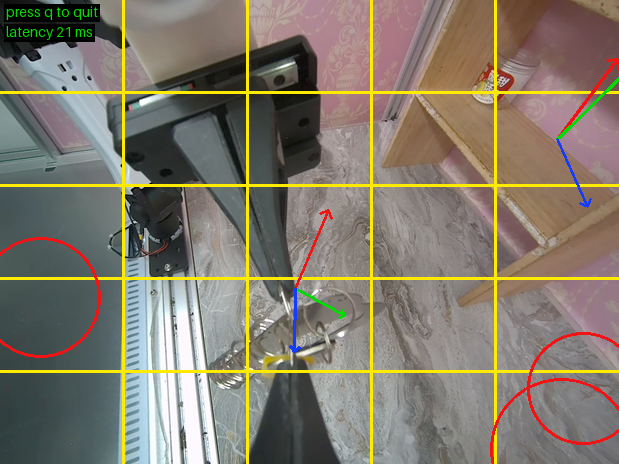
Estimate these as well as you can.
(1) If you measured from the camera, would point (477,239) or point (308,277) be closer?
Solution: point (308,277)
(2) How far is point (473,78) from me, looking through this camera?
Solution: 23.7 in
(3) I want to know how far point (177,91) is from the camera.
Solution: 4.4 in
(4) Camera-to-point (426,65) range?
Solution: 21.9 in
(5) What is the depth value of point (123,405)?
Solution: 15.0 in
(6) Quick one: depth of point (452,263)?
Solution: 24.3 in
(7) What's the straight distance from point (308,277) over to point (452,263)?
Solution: 13.1 in
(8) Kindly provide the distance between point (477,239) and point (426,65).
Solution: 15.5 in
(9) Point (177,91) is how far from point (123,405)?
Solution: 18.2 in
